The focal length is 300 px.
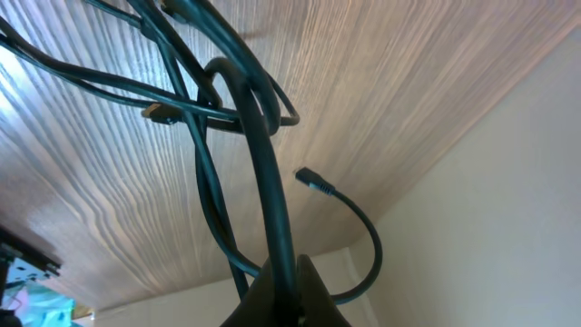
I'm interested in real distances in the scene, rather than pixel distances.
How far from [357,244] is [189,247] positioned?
58.2cm

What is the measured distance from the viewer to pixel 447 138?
54.8cm

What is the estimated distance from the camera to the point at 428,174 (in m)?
0.655

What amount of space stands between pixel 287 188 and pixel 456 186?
0.350 meters

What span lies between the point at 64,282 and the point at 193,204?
34.0 centimetres

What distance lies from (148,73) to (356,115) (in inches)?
10.15

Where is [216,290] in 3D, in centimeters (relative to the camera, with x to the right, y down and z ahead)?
(-22.5, 37.9, 88.4)

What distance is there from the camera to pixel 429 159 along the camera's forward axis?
60.4 cm

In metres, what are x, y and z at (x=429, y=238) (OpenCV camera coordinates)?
(0.324, 0.173, 0.684)

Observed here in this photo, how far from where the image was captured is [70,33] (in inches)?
8.23

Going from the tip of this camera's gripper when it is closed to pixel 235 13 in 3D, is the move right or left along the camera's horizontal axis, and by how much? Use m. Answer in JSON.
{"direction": "left", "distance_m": 0.043}

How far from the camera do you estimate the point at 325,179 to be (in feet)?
1.743

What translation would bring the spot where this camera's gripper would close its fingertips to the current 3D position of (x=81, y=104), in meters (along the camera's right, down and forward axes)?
(-0.185, -0.087, 0.163)

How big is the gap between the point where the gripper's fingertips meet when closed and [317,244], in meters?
0.816

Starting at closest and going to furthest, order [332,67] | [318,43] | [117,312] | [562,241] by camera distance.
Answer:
1. [318,43]
2. [332,67]
3. [562,241]
4. [117,312]

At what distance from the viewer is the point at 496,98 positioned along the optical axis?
1.568ft

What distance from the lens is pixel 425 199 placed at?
0.678 metres

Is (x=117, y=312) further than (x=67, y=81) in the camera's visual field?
Yes

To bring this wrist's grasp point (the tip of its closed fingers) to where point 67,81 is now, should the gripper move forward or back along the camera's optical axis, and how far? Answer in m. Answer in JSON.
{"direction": "forward", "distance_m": 0.132}

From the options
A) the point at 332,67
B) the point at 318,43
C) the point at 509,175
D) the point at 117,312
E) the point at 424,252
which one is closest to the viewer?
the point at 318,43

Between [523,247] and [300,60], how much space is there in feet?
1.612

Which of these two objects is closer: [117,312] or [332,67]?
[332,67]

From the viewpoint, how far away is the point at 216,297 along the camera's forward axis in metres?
0.872

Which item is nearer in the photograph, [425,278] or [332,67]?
[332,67]

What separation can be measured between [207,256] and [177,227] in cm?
19.4

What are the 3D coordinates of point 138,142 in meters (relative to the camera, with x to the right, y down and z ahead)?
(-0.165, -0.024, 0.317)

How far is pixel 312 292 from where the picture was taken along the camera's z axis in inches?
2.63
